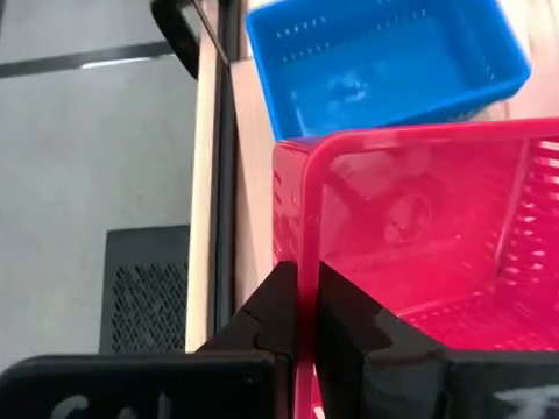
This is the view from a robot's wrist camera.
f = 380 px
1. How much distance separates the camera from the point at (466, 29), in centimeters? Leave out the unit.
26.8
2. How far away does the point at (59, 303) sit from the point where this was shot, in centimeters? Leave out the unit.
123.7
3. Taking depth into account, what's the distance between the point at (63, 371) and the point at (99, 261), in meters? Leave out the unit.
1.357
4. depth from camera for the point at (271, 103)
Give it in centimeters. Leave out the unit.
24.8
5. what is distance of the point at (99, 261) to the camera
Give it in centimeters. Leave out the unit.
124.6
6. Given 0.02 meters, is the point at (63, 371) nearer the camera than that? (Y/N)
N
